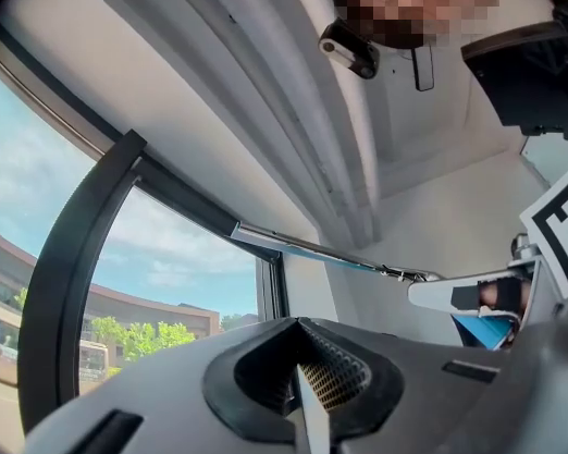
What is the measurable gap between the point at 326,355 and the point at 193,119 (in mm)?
577

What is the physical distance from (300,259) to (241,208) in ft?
1.318

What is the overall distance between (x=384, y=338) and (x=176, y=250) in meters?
0.751

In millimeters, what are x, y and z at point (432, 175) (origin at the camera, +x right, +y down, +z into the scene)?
(1512, -555, 1286)

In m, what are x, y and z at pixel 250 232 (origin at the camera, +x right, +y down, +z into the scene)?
(-0.021, 0.003, 0.105)

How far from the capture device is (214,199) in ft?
2.075

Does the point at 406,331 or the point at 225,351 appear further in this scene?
the point at 406,331

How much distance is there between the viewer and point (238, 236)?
10.5 centimetres

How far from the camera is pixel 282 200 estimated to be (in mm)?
698

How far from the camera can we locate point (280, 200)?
0.698 metres

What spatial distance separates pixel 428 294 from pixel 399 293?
55.22 inches

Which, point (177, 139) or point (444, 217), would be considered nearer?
point (177, 139)

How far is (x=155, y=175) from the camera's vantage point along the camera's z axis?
0.425m

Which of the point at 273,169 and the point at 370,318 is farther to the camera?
the point at 370,318

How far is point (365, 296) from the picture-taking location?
49.52 inches

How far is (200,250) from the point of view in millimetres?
712

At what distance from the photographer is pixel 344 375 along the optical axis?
2.21 inches
